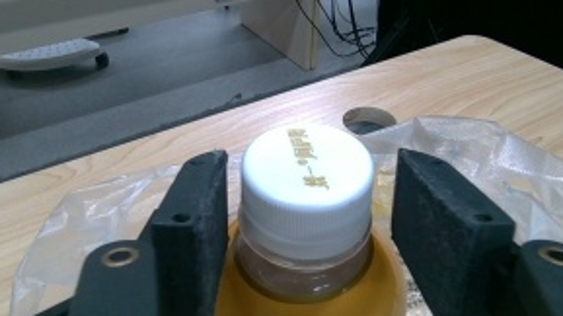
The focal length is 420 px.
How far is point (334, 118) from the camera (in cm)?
40.0
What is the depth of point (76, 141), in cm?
137.7
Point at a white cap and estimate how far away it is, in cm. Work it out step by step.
Pixel: (304, 164)
Opposite edges: (303, 258), (309, 125)
Span in the image = √((309 - 303)² + (258 - 125)²) = 133 px
Physical span ≈ 2.8 cm
Depth = focal length · physical span / span in the image = 420 · 2.8 / 133 = 8.8 cm
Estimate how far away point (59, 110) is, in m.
1.515
